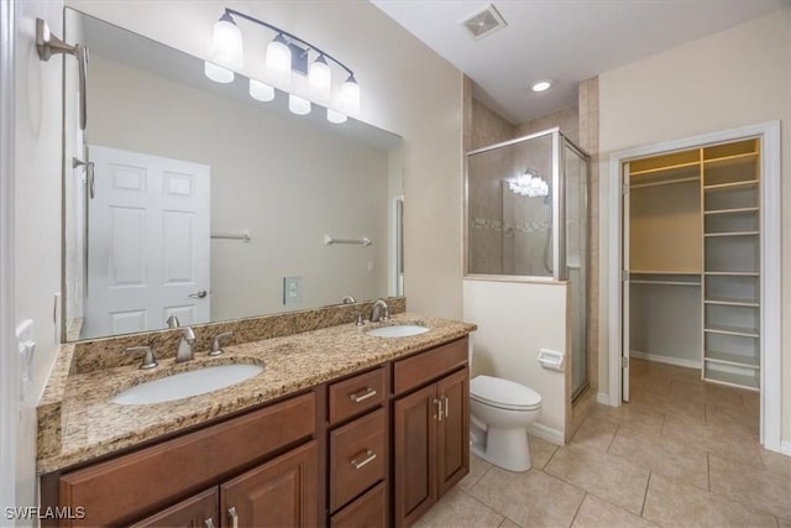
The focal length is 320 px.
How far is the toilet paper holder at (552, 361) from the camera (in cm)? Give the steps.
Opposite edges: (537, 360), (564, 360)
Actual size ~ 17.7 cm
Size in the image = 564 - 537 = 27 px
Distance = focal length * actual size / size in the image = 320 * 17.7 / 27 = 209.8 cm
